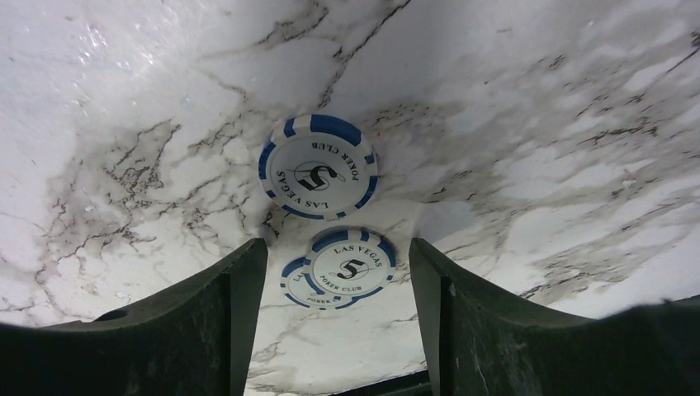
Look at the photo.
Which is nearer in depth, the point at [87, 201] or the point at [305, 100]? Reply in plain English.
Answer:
In this photo, of the point at [87, 201] and the point at [305, 100], the one closer to the camera is the point at [305, 100].
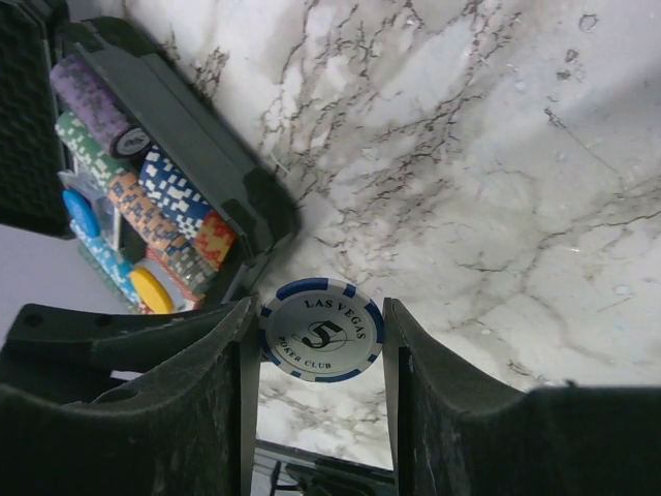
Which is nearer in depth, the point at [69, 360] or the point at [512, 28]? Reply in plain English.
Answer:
In this photo, of the point at [69, 360] and the point at [512, 28], the one closer to the camera is the point at [512, 28].
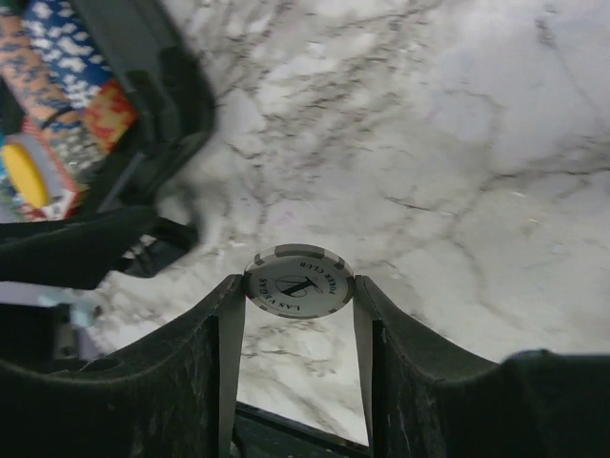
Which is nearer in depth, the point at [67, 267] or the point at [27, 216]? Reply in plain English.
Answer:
In this photo, of the point at [67, 267] and the point at [27, 216], the one closer to the camera is the point at [67, 267].
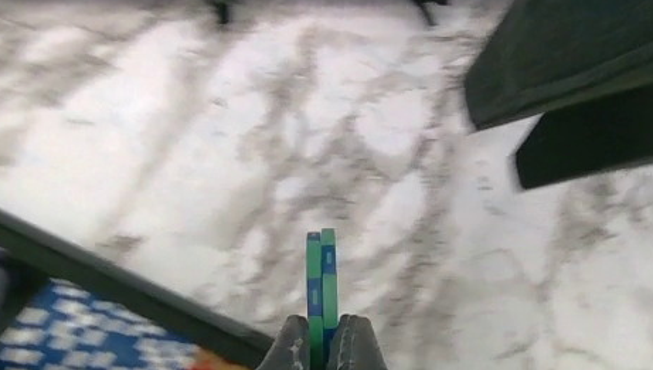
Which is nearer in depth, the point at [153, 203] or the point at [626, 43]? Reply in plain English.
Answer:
In this photo, of the point at [153, 203] and the point at [626, 43], the one closer to the camera is the point at [626, 43].
